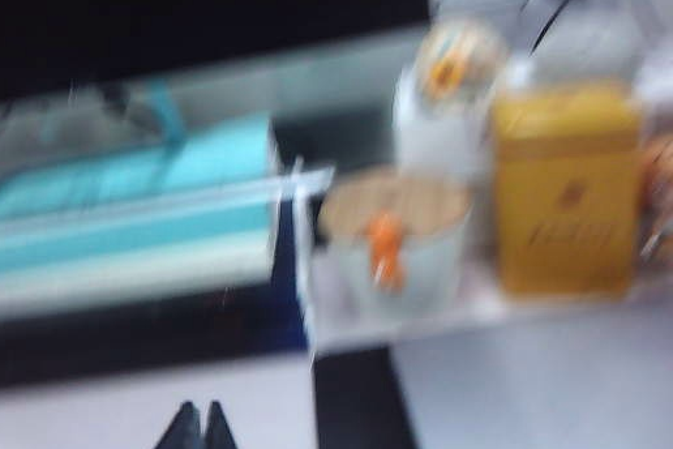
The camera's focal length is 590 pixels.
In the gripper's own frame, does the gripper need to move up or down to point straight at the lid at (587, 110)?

Down

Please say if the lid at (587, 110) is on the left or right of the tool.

Right

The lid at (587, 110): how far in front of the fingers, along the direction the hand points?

Approx. 28.2 centimetres

